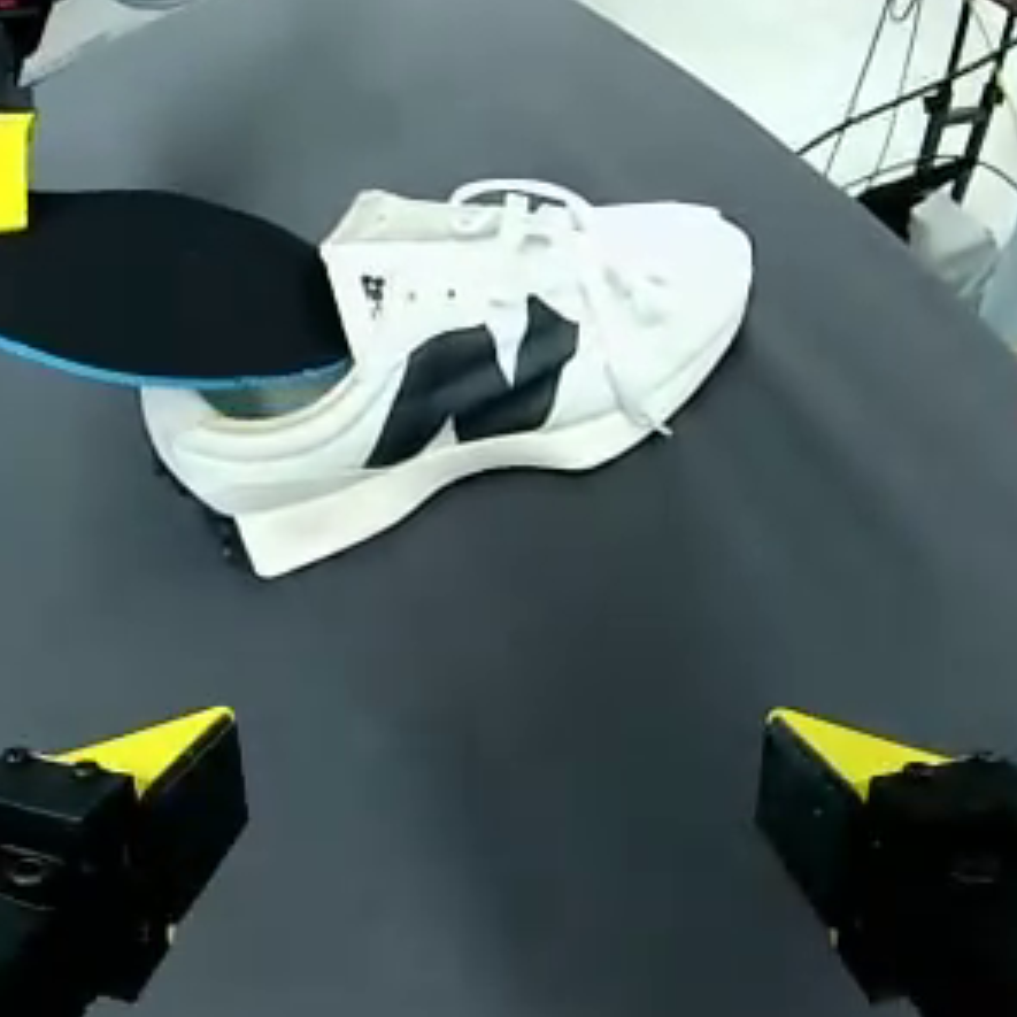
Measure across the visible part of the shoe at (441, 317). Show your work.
Actual size ~ 12.2 cm
Edge pixels: (400, 196), (493, 467)
Size in pixels = sqrt((493 - 400)**2 + (467 - 196)**2) = 287 px
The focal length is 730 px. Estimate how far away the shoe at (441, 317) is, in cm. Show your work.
Depth = focal length * actual size / size in pixels = 730 * 12.2 / 287 = 31.0 cm
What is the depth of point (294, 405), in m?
0.27
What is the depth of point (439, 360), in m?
0.28
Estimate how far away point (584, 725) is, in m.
0.27
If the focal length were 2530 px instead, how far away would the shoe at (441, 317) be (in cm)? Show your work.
Depth = focal length * actual size / size in pixels = 2530 * 12.2 / 287 = 107.5 cm
